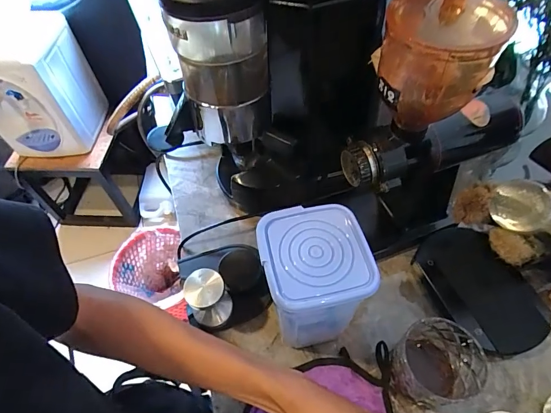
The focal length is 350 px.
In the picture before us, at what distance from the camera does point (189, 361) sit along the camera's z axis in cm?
33.9

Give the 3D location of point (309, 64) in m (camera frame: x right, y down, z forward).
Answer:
(0.043, -0.186, 0.463)

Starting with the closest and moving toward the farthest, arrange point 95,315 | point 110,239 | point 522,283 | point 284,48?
point 95,315
point 284,48
point 522,283
point 110,239

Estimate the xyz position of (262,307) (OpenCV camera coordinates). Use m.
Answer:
(-0.020, 0.146, 0.519)

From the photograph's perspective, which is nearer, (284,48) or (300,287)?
(300,287)

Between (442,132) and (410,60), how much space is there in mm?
163

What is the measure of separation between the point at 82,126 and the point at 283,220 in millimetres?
1229

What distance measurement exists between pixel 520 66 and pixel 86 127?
133.7 centimetres

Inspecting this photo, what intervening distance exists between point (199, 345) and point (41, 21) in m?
1.31

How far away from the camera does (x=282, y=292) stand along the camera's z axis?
0.34m

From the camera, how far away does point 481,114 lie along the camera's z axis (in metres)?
0.43

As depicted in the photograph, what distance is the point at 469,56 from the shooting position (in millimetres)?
289

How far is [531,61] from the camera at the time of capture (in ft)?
1.91

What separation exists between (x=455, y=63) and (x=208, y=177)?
0.47 metres

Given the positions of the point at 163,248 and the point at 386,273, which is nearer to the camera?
the point at 386,273

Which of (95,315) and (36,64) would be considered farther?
(36,64)

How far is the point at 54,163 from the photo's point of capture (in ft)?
4.38

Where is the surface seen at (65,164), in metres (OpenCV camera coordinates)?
(-0.829, -0.165, 1.342)

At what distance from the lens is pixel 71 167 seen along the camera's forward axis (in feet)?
4.40

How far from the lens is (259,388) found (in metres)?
0.32

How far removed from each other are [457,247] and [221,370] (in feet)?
1.35

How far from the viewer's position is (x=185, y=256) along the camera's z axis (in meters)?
0.57

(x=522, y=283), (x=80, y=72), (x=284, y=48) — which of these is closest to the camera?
(x=284, y=48)
